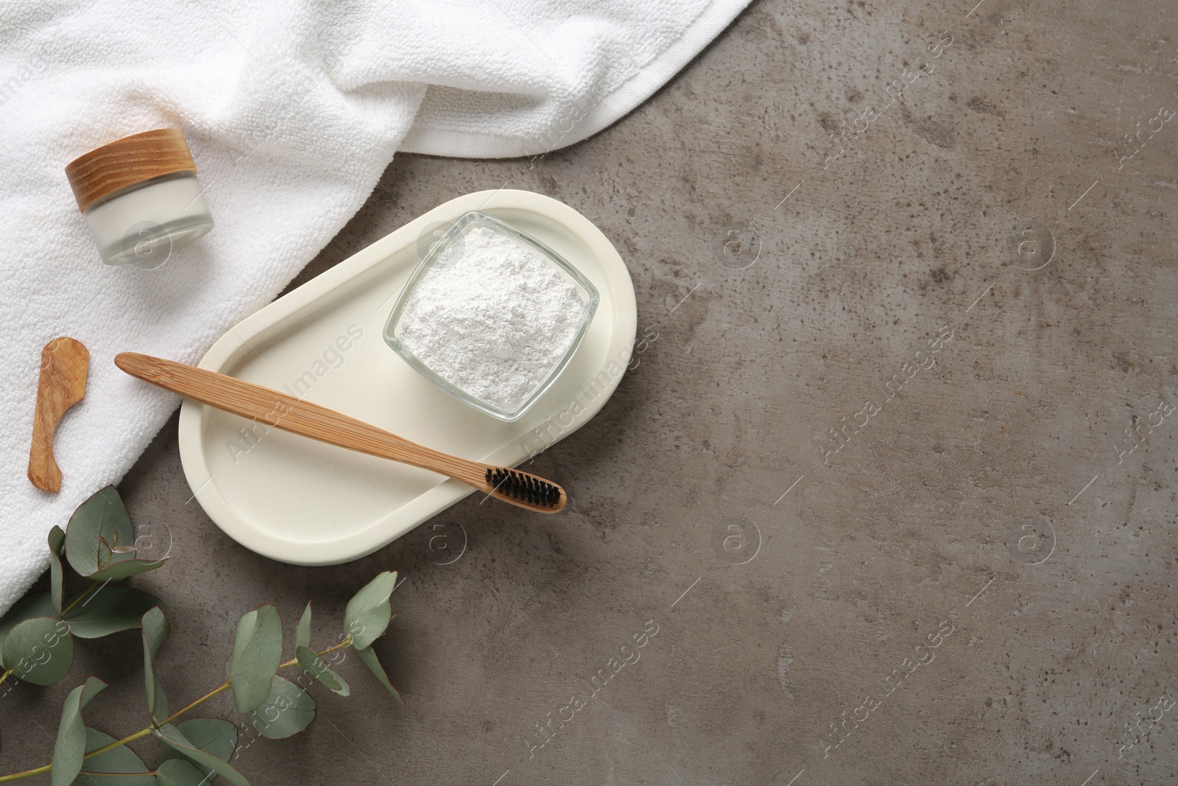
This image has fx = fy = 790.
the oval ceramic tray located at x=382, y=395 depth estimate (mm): 338
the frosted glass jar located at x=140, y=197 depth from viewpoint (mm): 303
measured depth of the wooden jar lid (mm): 300
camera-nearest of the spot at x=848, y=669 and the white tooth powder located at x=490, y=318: white tooth powder located at x=490, y=318
